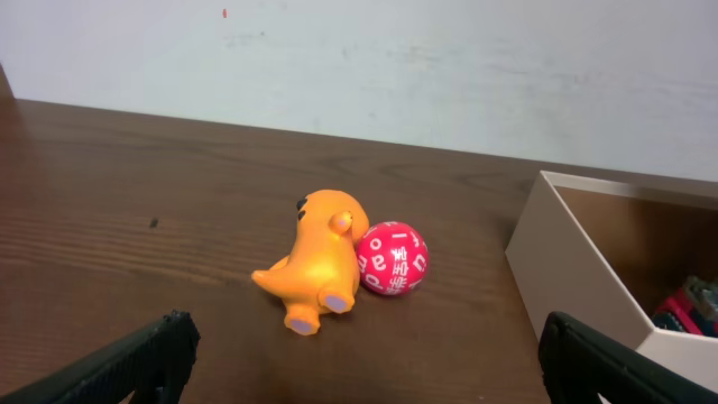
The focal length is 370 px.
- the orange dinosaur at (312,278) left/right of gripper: Left.
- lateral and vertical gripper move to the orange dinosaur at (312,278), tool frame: Left 3.4 cm, down 8.6 cm.
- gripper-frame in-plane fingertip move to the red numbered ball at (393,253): Right 2.5 cm, down 9.2 cm.
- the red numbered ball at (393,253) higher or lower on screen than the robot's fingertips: Higher.
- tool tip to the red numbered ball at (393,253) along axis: 17.4 cm.
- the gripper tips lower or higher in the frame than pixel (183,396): Higher.
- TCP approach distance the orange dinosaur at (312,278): 13.4 cm.
